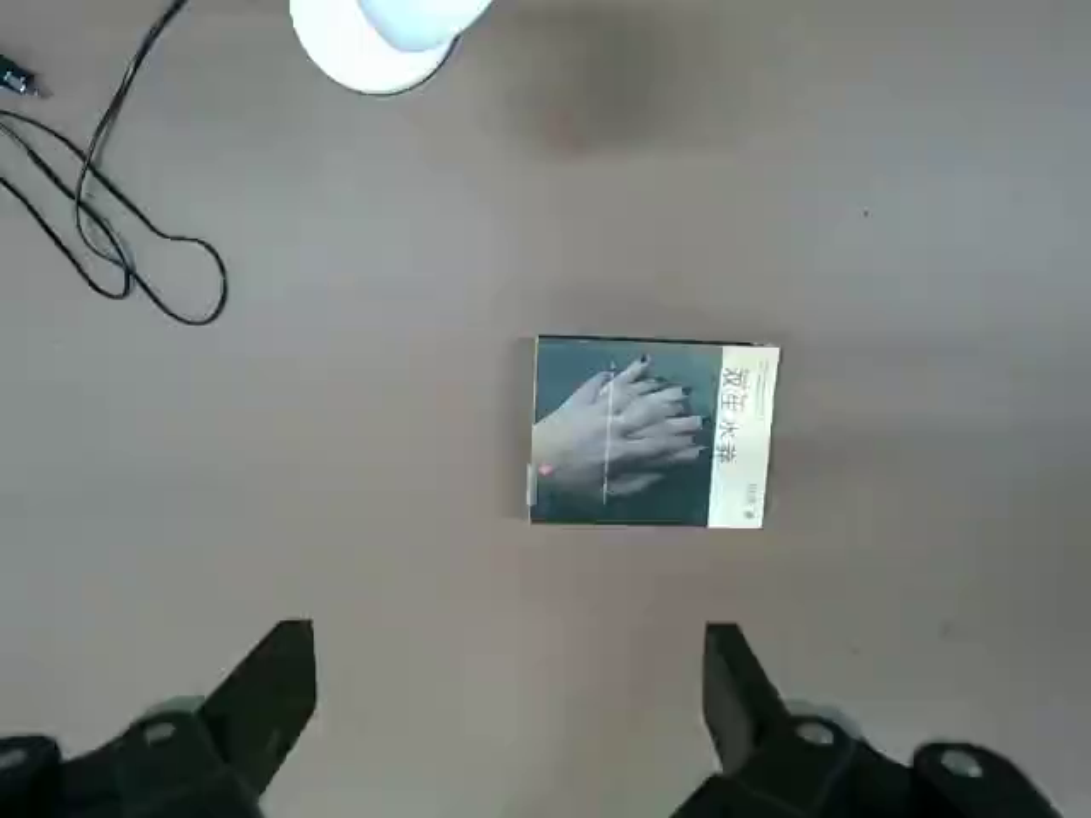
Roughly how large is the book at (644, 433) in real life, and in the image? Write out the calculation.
Real span ~ 20.9 cm
Edges: (533, 427), (769, 440)
Span in pixels = sqrt((769 - 533)**2 + (440 - 427)**2) = 236 px
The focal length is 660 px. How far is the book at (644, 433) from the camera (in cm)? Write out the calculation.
Depth = focal length * real span / span in pixels = 660 * 20.9 / 236 = 58.4 cm
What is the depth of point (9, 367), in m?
0.61
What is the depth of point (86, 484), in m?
0.63
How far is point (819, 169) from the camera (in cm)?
55.3
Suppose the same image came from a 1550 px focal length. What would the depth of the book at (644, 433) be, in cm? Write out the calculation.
Depth = focal length * real span / span in pixels = 1550 * 20.9 / 236 = 137.3 cm
